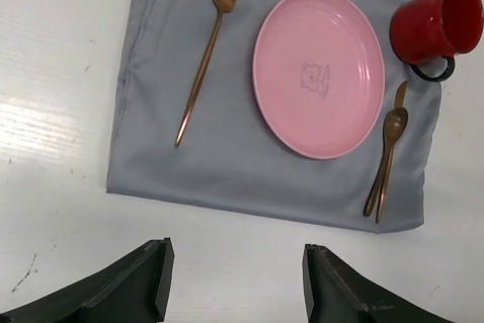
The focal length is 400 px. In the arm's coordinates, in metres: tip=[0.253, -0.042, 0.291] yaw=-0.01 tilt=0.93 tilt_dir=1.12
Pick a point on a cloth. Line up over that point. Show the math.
Cloth: pixel (229, 165)
Spot straight below the gripper: (104, 205)
Error right in the picture ≈ 0.135 m
Error up in the picture ≈ 0.042 m
Picture right, in the arm's axes = (cos(yaw), sin(yaw)) = (cos(-0.01), sin(-0.01)) = (1.000, -0.010)
Picture up, in the arm's axes = (-sin(yaw), cos(yaw)) = (0.010, 1.000)
Move = error right × picture right + error up × picture up = 0.135 × (1.000, -0.010) + 0.042 × (0.010, 1.000) = (0.135, 0.041) m
Goal = tip + move = (0.253, -0.042) + (0.135, 0.041) = (0.388, -0.001) m
Distance to move = √(0.135² + 0.041²) = 0.141 m
Lined up already (within 0.02 m)? 0.141 ≥ 0.02, so no
